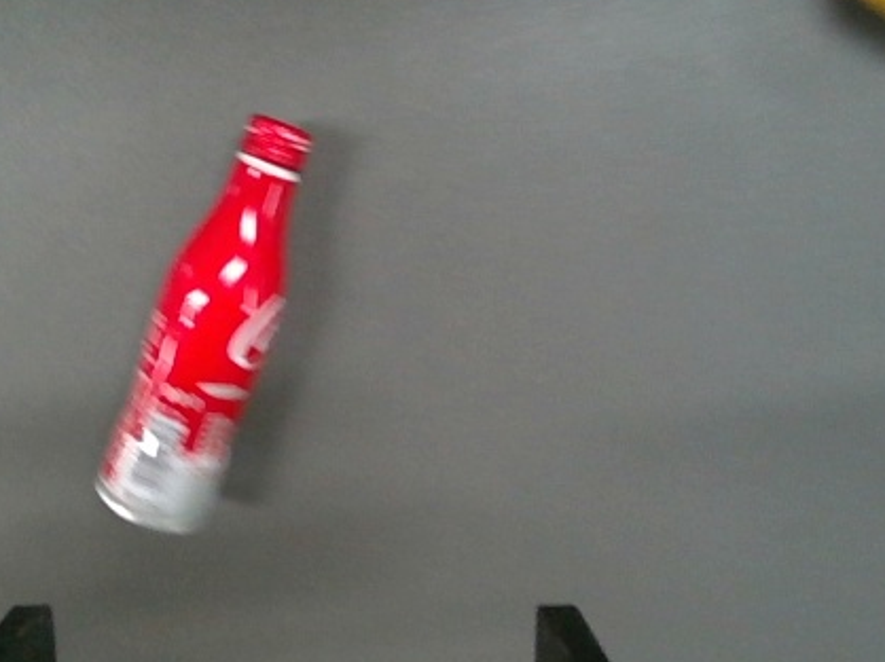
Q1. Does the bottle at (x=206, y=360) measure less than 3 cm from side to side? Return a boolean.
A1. false

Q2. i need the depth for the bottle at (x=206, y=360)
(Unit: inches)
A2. It's roughly 13.5 in from the lens.

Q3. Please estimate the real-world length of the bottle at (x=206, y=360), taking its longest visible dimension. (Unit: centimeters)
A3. About 18.7 cm.

